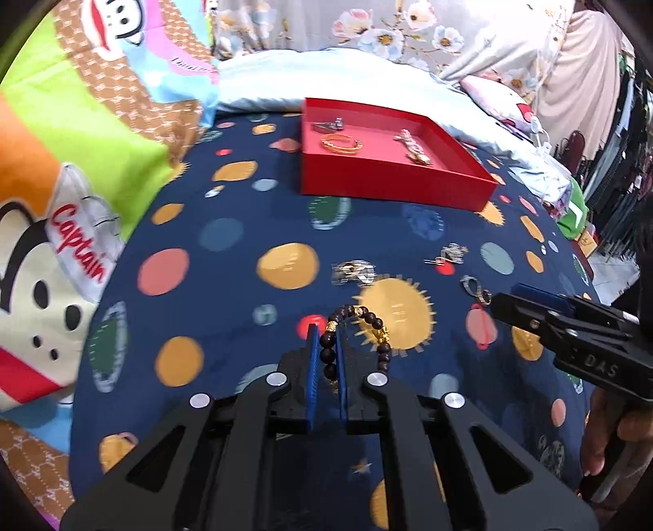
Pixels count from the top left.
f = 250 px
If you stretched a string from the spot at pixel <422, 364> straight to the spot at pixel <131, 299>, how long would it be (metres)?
0.229 m
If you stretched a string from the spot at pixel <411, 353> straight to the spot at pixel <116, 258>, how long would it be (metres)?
0.276 m
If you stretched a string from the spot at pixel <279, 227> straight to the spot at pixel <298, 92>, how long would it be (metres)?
0.364 m
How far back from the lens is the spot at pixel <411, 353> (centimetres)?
Looks like 16.5 cm.
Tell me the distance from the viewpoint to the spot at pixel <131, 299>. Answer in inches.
The spot at pixel <131, 299> sits about 6.2 in away.
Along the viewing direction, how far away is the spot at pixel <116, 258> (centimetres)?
I'd estimate 18.2 cm.
